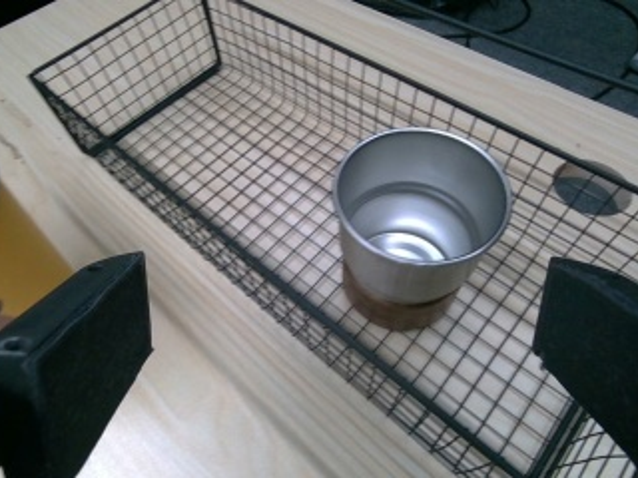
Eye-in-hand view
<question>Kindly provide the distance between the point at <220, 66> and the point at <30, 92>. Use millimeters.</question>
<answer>They're about 176mm apart.</answer>
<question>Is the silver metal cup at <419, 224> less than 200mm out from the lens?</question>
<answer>No</answer>
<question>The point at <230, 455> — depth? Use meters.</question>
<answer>Estimated at 0.216m.</answer>
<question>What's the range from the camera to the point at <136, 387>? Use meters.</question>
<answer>0.235m or so.</answer>
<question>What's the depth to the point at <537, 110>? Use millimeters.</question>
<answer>Close to 344mm.</answer>
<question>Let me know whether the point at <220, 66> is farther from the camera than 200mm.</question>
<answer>Yes</answer>
